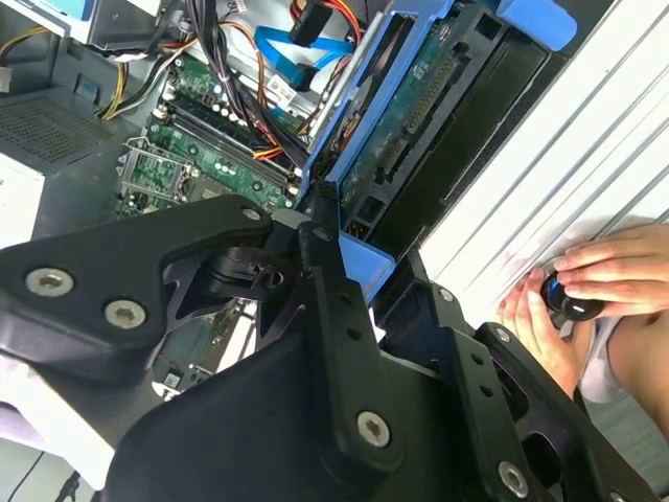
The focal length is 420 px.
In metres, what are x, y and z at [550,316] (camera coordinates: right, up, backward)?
(0.243, -0.075, -0.460)

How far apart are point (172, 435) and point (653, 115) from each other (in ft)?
1.648

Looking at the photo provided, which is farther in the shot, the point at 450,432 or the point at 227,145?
the point at 227,145

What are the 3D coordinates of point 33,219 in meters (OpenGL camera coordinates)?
(-0.236, 0.024, -0.324)

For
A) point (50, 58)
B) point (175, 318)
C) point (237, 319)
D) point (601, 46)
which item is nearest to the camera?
point (175, 318)

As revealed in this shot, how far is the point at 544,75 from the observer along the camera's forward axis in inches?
4.05

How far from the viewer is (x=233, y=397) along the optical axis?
6.5 centimetres

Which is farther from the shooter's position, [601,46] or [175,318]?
[601,46]

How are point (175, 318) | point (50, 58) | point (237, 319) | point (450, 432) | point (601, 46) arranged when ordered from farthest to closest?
point (237, 319)
point (50, 58)
point (601, 46)
point (175, 318)
point (450, 432)

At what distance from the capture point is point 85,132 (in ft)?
1.238

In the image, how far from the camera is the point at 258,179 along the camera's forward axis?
1.452ft

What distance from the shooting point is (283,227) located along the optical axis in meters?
0.115

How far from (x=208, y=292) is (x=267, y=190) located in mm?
355

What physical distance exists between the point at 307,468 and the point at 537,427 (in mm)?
64

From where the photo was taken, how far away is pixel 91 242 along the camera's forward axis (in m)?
0.074

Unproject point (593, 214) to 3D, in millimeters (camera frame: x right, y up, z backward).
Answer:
(286, 38, -451)

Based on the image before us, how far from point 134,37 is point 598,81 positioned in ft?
1.330

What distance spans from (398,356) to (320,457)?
6.0 centimetres

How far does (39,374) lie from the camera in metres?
0.060

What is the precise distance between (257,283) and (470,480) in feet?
0.216

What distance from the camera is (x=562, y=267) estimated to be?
0.449m

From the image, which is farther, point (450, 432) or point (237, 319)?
point (237, 319)

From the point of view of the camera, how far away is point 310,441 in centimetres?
6.4
